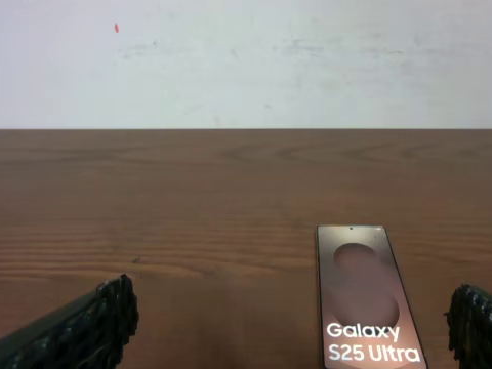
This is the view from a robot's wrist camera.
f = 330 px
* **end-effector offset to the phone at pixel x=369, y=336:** right 0.060 meters, then down 0.146 meters, then forward 0.108 meters
